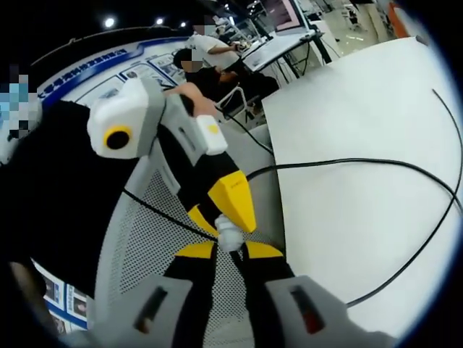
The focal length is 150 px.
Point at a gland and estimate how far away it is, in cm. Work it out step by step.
Location: (229, 236)
Edges: (218, 234), (240, 230)
Size in the image = √((240 − 218)² + (234 − 230)²) = 22 px
Actual size ≈ 1.7 cm
Depth = focal length × actual size / size in the image = 150 × 1.7 / 22 = 11.6 cm
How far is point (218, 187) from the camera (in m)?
0.105
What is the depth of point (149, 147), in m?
0.142
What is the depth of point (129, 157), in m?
0.130
